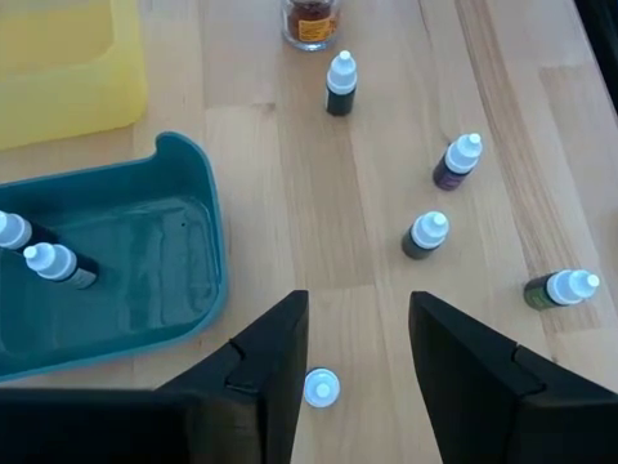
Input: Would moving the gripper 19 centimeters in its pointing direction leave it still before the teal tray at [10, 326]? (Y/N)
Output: N.
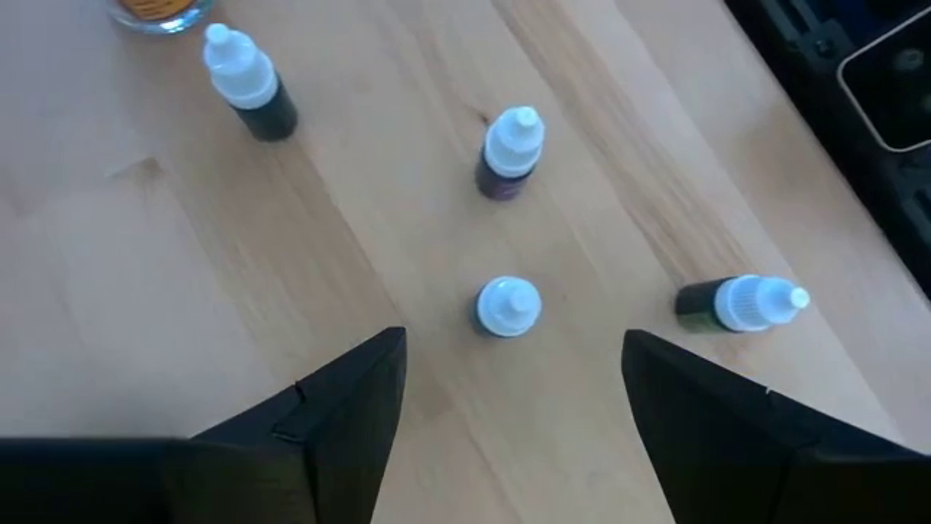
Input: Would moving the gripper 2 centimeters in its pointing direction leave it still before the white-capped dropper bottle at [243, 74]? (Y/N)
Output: Y.
